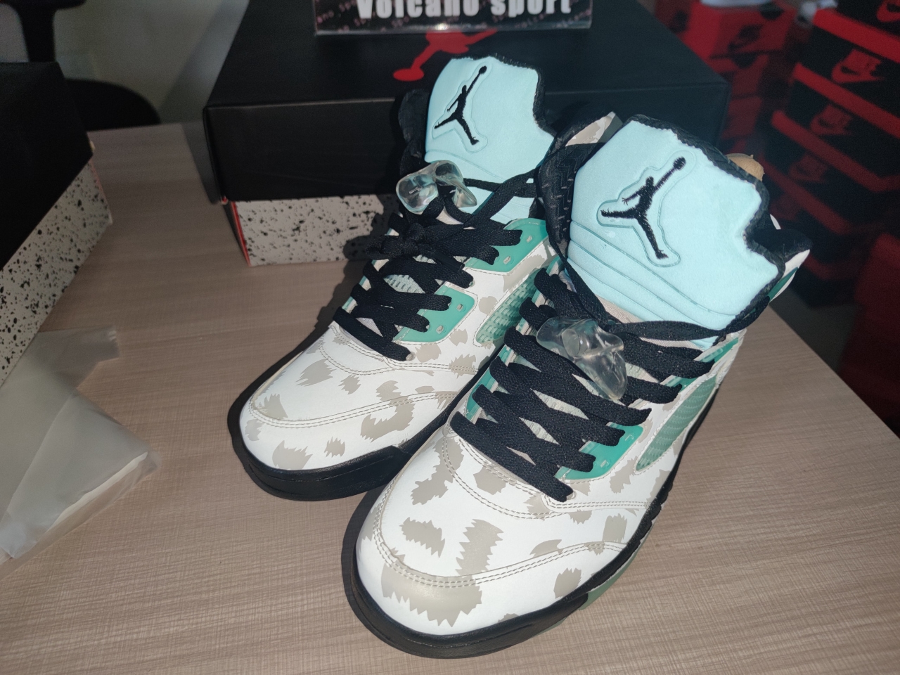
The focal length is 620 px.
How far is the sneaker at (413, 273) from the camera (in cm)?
36.3
